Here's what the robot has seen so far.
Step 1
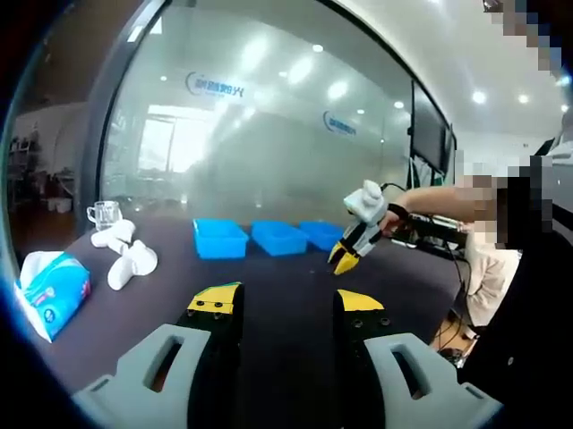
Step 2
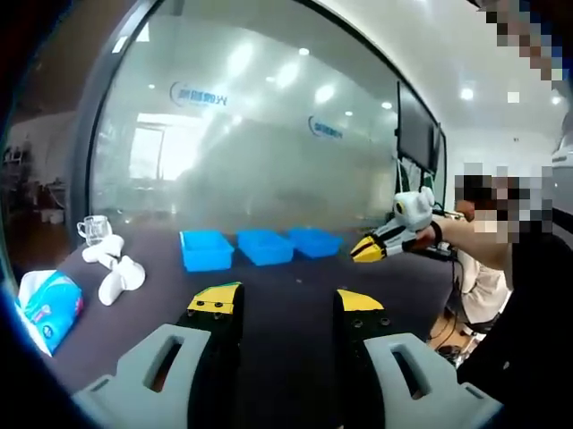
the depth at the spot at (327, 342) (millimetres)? 213
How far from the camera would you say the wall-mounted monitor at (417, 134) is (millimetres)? 803
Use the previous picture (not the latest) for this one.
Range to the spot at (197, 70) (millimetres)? 512
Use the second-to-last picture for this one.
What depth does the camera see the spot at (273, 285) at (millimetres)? 332
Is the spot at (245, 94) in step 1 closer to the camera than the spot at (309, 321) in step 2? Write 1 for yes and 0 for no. 0
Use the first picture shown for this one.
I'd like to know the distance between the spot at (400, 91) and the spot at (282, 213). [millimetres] 1467
